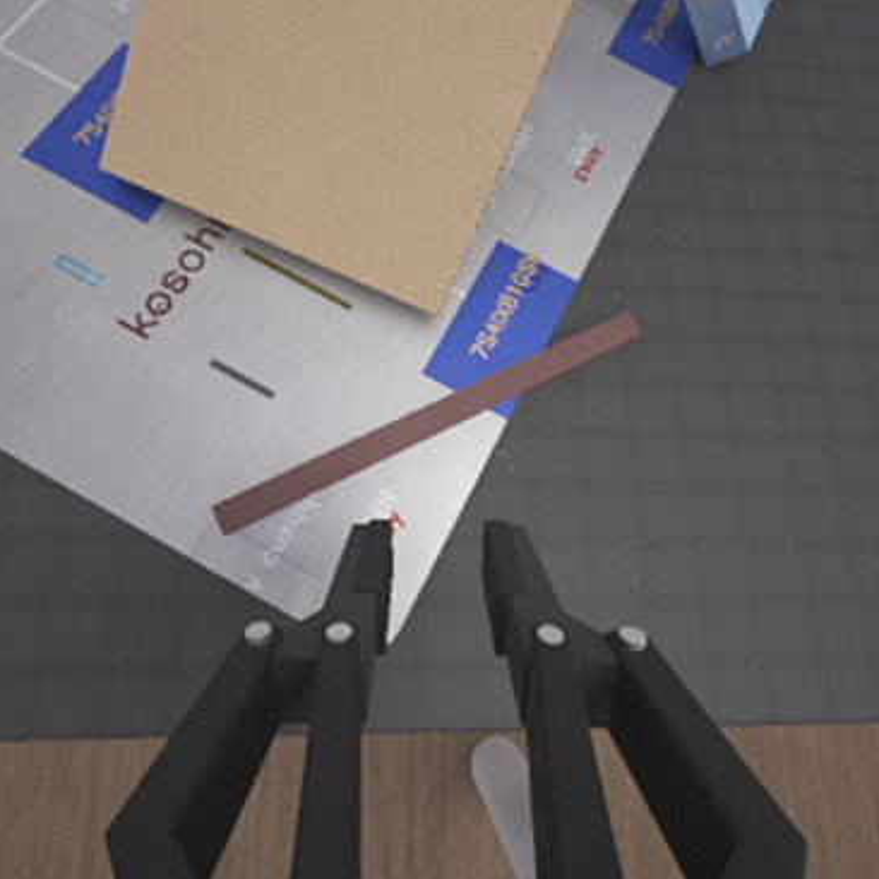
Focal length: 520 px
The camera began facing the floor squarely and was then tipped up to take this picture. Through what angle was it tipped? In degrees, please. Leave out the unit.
14
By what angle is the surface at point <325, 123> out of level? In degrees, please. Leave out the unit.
28
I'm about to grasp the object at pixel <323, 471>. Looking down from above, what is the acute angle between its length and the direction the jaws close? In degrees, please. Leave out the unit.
27
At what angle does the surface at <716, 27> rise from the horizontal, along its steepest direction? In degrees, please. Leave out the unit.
90
